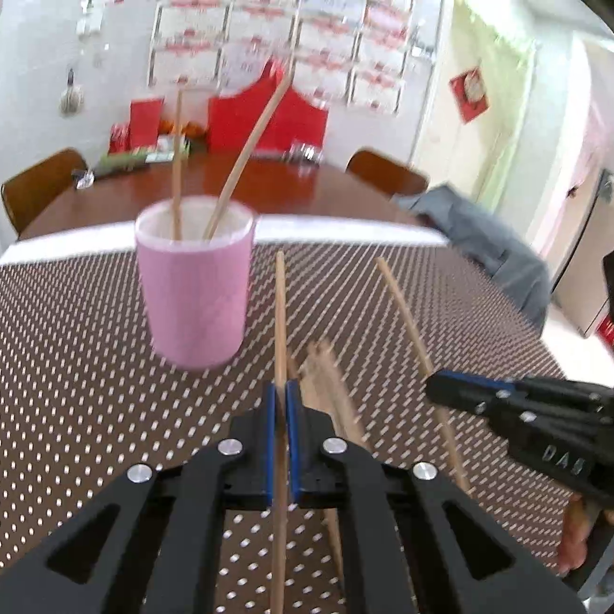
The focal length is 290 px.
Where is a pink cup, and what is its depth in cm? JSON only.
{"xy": [194, 282], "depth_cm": 18.9}
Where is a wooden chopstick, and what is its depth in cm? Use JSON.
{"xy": [441, 414], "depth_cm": 22.7}
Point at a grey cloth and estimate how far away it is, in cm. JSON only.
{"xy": [481, 237], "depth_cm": 54.9}
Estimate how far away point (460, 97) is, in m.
1.12
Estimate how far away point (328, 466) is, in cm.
7.1
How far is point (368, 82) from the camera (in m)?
0.98
